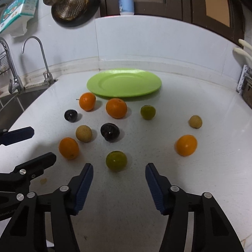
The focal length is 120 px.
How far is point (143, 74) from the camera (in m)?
0.361
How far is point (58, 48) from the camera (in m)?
0.404
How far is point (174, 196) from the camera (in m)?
0.065
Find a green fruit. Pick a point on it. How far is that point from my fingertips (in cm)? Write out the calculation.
Where the fingertips would meet: pixel (120, 166), depth ≈ 12.9 cm
Green fruit: pixel (116, 160), depth ≈ 14.3 cm
Ahead = object depth - fingertip depth = 14.3 - 12.9 = 1.4 cm
Right of the fingertips ≈ -0.4 cm
Down from the fingertips ≈ -0.3 cm
Distance = √(ahead² + right² + down²) = √(1.4² + (-0.4)² + (-0.3)²) = 1.5 cm
